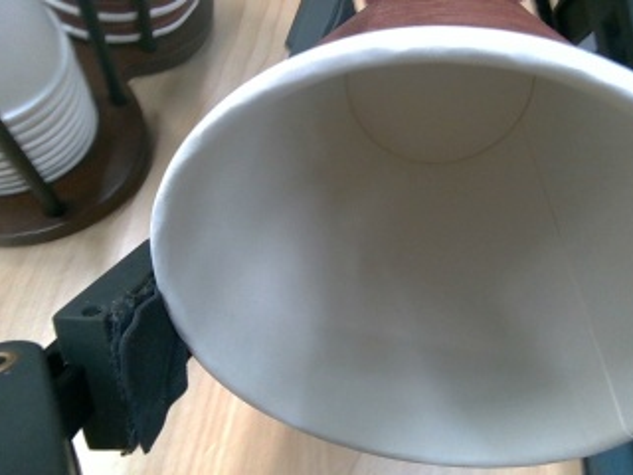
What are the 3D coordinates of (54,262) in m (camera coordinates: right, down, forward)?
(-0.115, 0.011, 0.200)

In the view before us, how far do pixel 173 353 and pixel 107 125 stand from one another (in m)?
0.173

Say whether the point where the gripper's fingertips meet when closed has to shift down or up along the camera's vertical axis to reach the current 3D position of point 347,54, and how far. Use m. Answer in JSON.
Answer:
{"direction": "up", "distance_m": 0.027}

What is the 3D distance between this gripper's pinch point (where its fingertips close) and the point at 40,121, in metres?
0.147

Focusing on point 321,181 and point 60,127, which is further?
point 60,127

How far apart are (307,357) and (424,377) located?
0.026 m

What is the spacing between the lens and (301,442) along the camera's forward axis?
0.190 m

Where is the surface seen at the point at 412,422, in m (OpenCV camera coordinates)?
(0.020, 0.038, 0.086)

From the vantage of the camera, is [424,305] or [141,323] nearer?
[141,323]

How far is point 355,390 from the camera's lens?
0.294 ft

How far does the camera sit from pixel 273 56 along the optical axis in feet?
0.886

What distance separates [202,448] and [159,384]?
0.124 meters

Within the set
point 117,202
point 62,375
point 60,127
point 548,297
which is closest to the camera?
point 62,375

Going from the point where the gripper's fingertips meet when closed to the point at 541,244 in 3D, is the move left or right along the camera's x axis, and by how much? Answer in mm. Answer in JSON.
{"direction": "right", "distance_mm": 30}

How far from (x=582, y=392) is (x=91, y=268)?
0.197 meters

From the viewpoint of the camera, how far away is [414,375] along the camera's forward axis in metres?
0.091

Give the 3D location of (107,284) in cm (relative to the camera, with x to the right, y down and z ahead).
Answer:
(-3.4, 0.8, 7.2)

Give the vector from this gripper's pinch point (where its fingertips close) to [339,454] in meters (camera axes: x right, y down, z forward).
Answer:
(-0.009, 0.089, 0.078)

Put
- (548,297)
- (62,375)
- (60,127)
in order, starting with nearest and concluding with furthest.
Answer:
(62,375) → (548,297) → (60,127)

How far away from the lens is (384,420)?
0.086 meters

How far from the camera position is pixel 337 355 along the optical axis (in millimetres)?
93

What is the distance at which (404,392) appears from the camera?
0.089m

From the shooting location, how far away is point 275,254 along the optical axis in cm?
9.4

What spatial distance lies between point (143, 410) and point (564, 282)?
8.3 centimetres

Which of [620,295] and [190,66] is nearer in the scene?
[620,295]

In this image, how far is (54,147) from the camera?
18.7cm

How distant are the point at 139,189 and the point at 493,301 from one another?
0.183m
